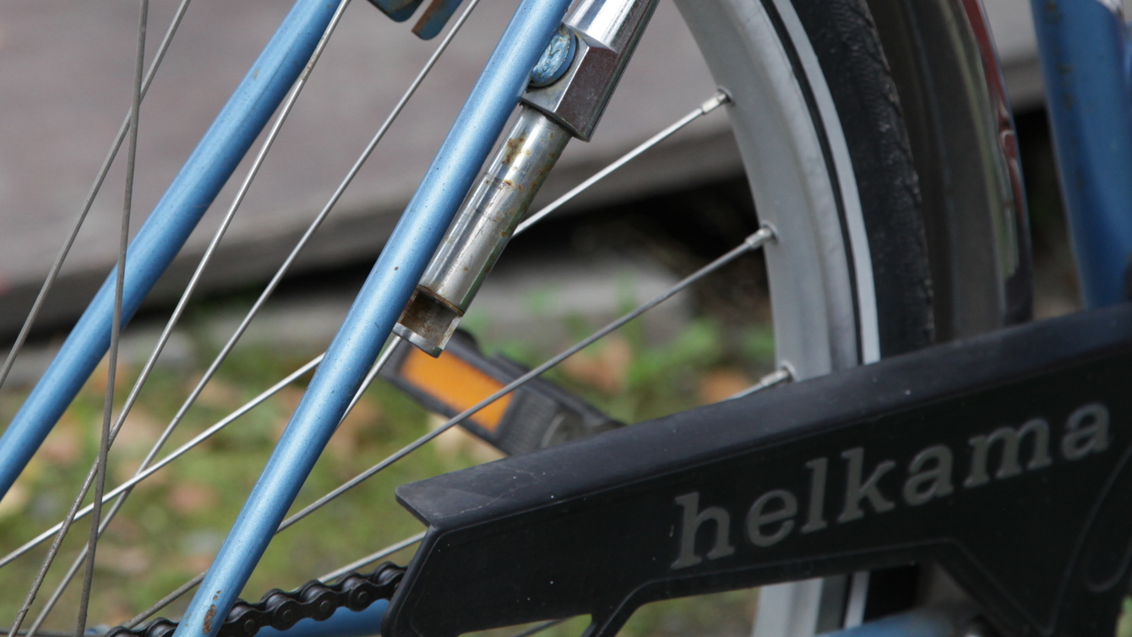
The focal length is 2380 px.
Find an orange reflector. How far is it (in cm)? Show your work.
Position in the image: (456, 385)
Edge pixels: (405, 357), (505, 411)
Size in pixels = sqrt((505 - 405)^2 + (411 - 357)^2) = 114 px
Actual size ≈ 4.2 cm
Depth = focal length * actual size / size in pixels = 2380 * 4.2 / 114 = 87.7 cm
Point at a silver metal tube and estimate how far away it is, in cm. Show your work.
Position in the image: (482, 230)
Edge pixels: (413, 344), (550, 117)
Size in pixels = sqrt((550 - 413)^2 + (344 - 117)^2) = 265 px
Actual size ≈ 8.3 cm
Depth = focal length * actual size / size in pixels = 2380 * 8.3 / 265 = 74.5 cm
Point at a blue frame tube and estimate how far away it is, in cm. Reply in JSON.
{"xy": [210, 164], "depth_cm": 80.8}
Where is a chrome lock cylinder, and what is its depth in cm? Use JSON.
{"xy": [543, 129], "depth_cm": 74.8}
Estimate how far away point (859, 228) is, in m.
0.833
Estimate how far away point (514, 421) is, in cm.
87.2
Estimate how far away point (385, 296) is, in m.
0.722
